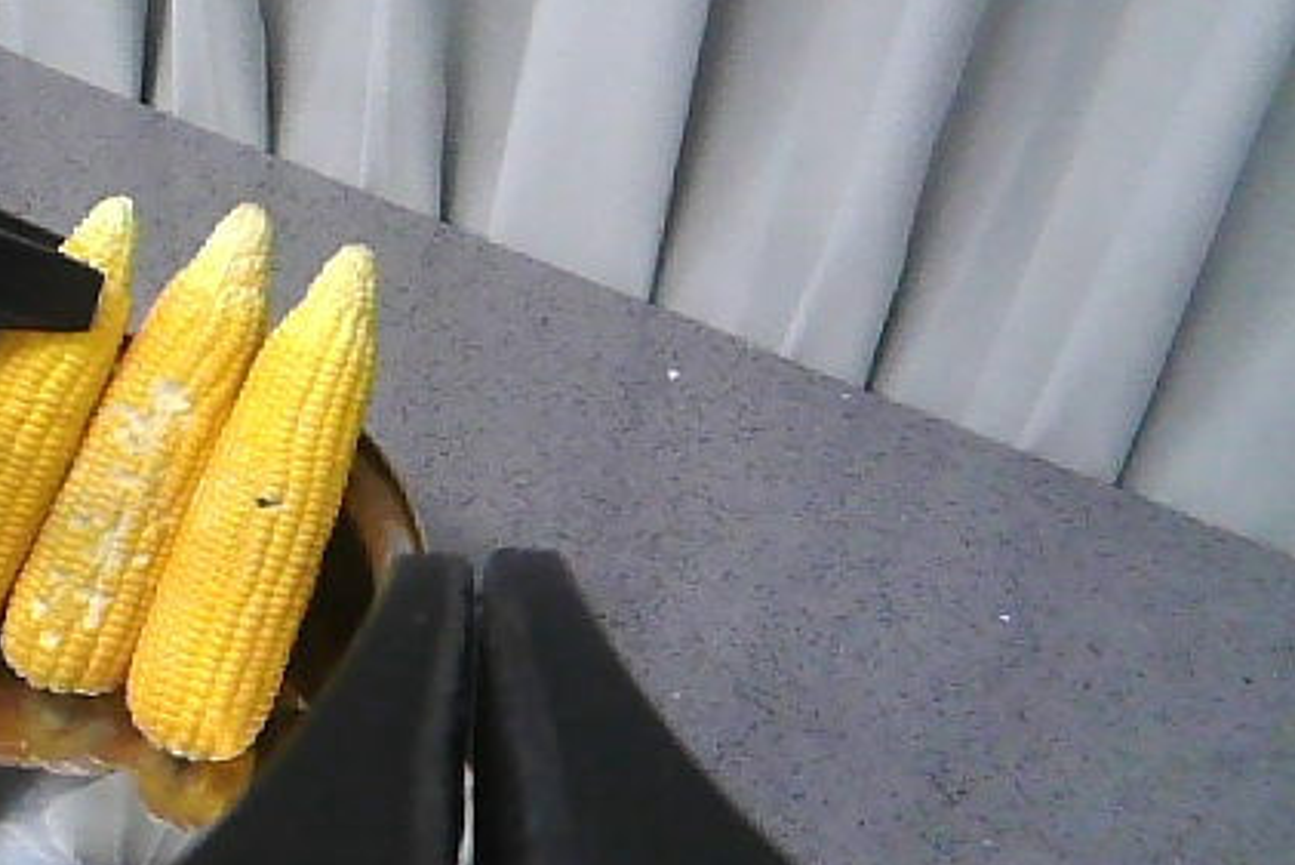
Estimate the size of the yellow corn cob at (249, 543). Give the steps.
Physical size ≈ 17.9 cm
Endpoints: (175, 753), (356, 246)
Size in the image = sqrt((356 - 175)^2 + (753 - 246)^2) = 538 px
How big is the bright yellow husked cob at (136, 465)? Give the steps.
Physical size ≈ 17.8 cm
Endpoints: (47, 687), (243, 205)
Size in the image = sqrt((243 - 47)^2 + (687 - 205)^2) = 520 px
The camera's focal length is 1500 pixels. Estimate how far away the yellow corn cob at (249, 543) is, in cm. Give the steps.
Distance = focal length * physical size / size in the image = 1500 * 17.9 / 538 = 49.9 cm
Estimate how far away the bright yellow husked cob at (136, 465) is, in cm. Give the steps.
Distance = focal length * physical size / size in the image = 1500 * 17.8 / 520 = 51.3 cm
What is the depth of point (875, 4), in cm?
69.3
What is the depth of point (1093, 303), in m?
0.706
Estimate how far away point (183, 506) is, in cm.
52.1
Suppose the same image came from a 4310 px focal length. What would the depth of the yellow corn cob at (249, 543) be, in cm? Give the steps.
Distance = focal length * physical size / size in the image = 4310 * 17.9 / 538 = 143.4 cm
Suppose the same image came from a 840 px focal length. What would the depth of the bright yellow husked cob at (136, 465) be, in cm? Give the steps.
Distance = focal length * physical size / size in the image = 840 * 17.8 / 520 = 28.8 cm
